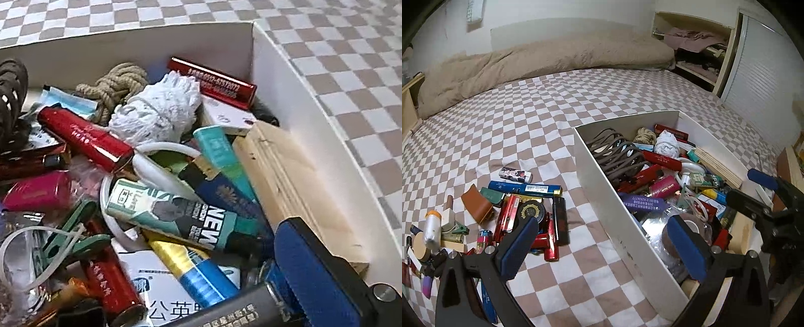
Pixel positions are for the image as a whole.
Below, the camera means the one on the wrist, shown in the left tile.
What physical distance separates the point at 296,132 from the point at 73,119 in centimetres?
16.0

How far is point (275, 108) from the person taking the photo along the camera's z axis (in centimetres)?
27.2

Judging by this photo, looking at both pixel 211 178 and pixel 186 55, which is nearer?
pixel 211 178

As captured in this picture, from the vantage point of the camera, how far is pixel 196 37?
0.927 ft

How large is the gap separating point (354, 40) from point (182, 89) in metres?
0.372

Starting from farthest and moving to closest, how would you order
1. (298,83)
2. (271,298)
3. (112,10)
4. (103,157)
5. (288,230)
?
(112,10), (298,83), (103,157), (271,298), (288,230)

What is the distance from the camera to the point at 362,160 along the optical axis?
32.6 centimetres

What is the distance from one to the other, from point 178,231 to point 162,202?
0.018m

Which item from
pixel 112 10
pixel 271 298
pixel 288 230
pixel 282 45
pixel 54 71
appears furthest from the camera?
pixel 112 10

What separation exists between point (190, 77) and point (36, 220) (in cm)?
17.5

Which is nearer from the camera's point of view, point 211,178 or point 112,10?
point 211,178

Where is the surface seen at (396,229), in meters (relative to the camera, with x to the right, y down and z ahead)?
(0.182, 0.064, 0.275)

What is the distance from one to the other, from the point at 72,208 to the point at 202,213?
0.245 feet

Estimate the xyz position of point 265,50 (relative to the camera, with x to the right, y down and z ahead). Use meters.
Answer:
(0.056, -0.092, 0.273)

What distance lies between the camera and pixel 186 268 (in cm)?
17.0

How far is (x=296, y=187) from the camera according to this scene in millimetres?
197

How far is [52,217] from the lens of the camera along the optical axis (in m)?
0.179

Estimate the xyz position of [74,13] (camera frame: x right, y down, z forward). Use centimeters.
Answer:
(-20.6, -24.9, 50.2)

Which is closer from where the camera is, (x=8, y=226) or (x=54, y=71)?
(x=8, y=226)

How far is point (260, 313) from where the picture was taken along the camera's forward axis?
14.0 cm

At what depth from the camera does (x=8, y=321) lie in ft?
0.426

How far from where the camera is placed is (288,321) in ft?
0.461

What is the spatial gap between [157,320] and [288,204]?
0.313 feet
